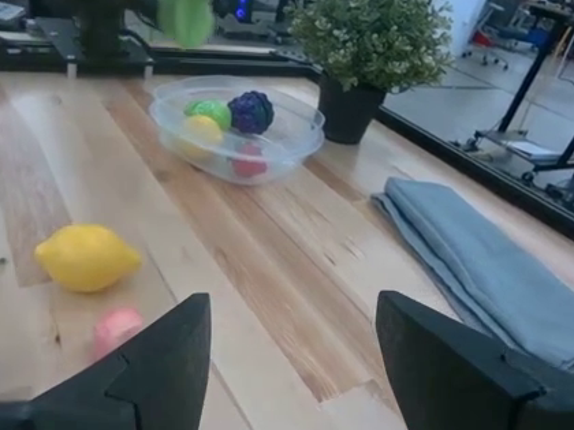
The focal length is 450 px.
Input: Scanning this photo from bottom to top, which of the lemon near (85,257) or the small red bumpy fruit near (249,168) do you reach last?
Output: The small red bumpy fruit
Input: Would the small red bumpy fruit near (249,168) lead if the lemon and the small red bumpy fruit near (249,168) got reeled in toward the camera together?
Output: No
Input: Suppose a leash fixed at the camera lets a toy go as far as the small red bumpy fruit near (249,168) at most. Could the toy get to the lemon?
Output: Yes
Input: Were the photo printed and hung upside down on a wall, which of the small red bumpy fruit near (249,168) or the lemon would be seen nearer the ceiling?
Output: The lemon
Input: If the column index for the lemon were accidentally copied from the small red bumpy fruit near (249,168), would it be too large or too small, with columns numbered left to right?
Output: Too large
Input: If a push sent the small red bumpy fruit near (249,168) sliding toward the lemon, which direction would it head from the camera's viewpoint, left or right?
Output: Left
